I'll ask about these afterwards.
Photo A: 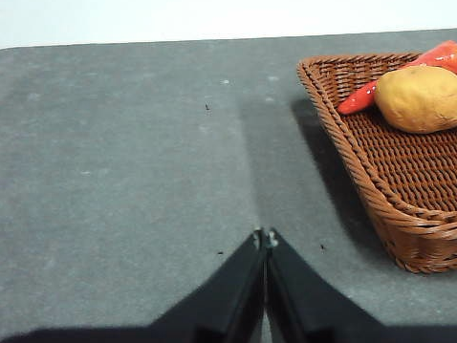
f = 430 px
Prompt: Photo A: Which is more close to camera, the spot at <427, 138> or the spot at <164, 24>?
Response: spot at <427, 138>

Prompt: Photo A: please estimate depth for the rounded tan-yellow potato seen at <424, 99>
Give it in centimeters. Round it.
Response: 38

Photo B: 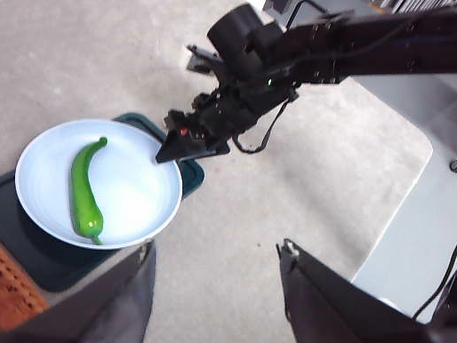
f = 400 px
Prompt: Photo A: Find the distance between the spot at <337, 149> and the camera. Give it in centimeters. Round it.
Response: 31

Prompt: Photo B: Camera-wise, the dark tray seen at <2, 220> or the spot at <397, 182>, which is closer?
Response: dark tray seen at <2, 220>

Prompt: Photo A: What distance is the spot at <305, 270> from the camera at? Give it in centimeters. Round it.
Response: 10

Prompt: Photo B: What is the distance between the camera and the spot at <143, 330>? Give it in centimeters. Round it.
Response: 8

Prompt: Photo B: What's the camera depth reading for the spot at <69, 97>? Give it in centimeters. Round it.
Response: 62

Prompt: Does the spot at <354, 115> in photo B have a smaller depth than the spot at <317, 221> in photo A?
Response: No.

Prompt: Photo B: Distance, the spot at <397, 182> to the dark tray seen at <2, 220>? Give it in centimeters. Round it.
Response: 64

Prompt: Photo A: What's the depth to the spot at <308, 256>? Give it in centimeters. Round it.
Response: 30

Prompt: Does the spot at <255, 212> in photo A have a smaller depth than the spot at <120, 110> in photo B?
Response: Yes.

